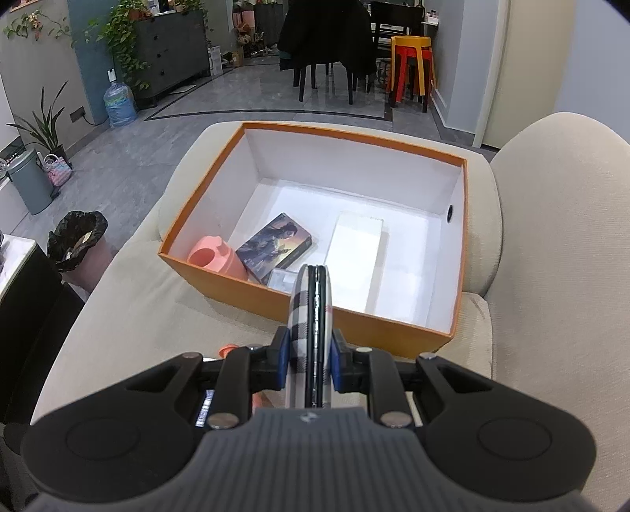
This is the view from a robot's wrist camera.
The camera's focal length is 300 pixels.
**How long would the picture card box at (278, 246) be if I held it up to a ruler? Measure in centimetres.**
I'd say 9.0 centimetres.

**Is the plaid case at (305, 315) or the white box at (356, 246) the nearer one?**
The plaid case is the nearer one.

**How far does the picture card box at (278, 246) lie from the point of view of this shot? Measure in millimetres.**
Estimated at 371 millimetres.

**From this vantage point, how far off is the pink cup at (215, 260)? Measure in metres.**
About 0.314 metres.

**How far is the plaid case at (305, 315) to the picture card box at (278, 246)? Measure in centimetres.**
Just about 25.2 centimetres.

